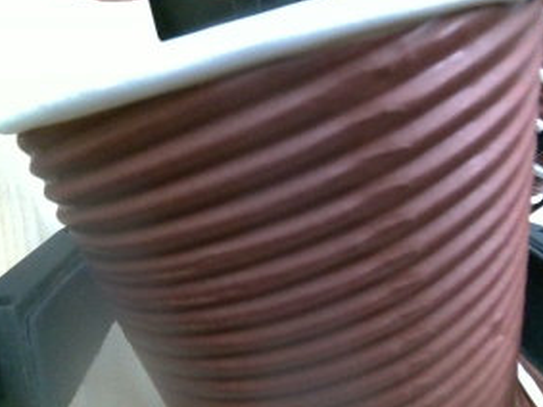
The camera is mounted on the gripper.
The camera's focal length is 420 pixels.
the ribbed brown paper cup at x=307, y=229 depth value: 4.6 cm
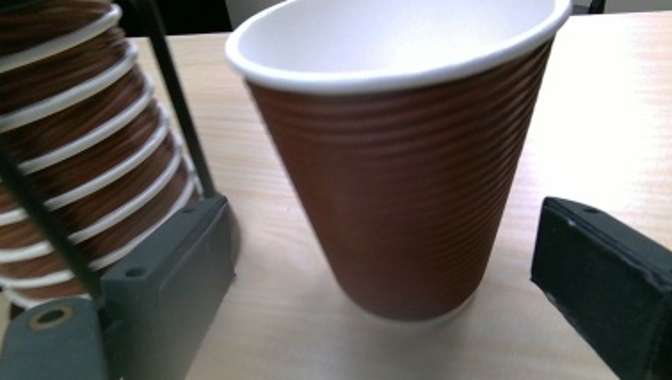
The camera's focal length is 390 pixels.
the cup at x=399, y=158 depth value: 9.4 cm
